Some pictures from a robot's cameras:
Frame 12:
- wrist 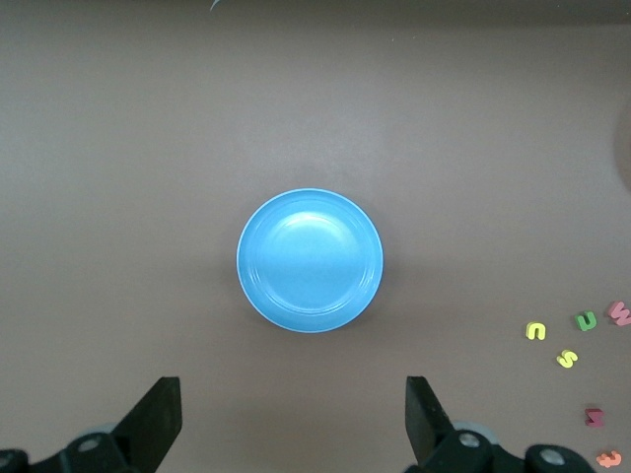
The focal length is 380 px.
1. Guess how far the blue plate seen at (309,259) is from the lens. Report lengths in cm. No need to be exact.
Maybe 53 cm.
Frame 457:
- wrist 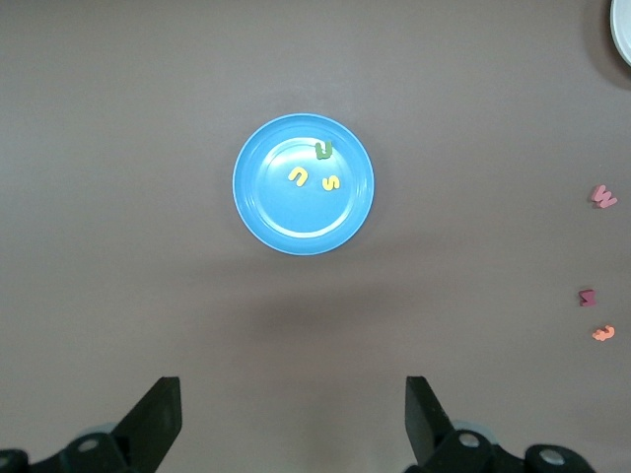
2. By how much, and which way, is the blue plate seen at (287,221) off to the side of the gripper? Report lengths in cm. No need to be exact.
I'd say 4 cm left.
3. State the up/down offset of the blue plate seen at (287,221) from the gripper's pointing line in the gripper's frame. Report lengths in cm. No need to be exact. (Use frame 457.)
Just 5 cm up.
